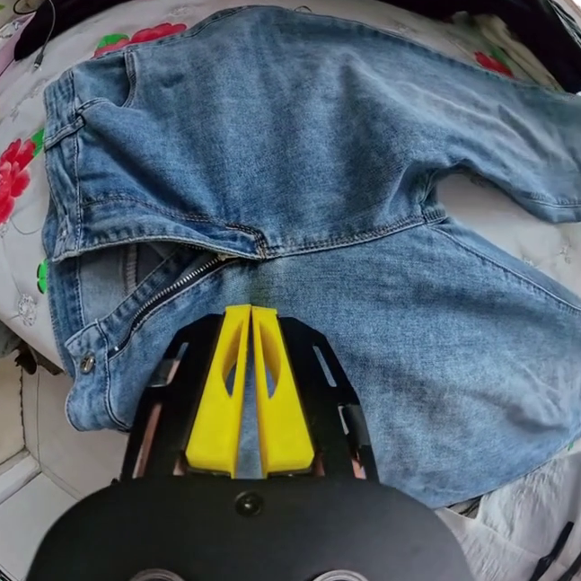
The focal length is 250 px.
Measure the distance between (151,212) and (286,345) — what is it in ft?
0.39

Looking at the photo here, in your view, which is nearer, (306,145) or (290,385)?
(290,385)

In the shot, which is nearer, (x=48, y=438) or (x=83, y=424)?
(x=83, y=424)

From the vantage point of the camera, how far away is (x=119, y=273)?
160mm

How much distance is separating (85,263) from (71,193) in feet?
0.19

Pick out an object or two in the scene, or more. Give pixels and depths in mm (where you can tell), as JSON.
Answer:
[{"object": "blue jeans", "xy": [324, 139], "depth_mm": 153}, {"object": "flowered bed", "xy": [14, 247]}]

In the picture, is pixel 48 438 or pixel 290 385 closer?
pixel 290 385

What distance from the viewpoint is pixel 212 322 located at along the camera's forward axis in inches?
4.13

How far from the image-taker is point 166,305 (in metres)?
0.14

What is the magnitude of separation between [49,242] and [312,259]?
220mm

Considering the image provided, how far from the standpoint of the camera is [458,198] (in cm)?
19.0

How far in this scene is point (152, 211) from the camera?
0.461ft

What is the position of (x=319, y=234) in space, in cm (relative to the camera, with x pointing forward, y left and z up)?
(15.6, -1.8, 3.5)

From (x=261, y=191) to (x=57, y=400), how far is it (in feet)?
5.17

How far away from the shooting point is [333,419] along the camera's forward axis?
0.07 meters

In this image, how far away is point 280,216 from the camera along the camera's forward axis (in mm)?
156

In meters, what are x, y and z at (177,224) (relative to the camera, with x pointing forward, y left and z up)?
(0.134, 0.065, 0.040)

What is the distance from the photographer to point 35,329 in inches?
6.12
